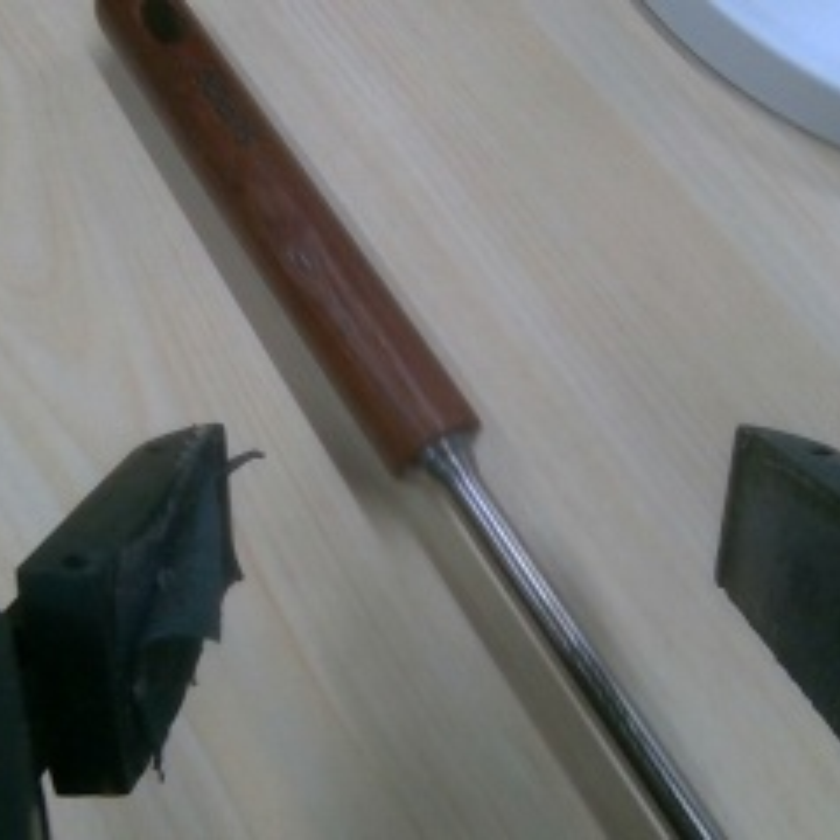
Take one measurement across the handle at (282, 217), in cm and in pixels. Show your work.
Actual span: about 1.6 cm
Endpoints: (244, 243), (319, 193)
Apparent span = sqrt((319 - 244)^2 + (243 - 193)^2) = 90 px
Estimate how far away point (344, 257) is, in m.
0.133
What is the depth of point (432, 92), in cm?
17.0
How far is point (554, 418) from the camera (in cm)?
14.3
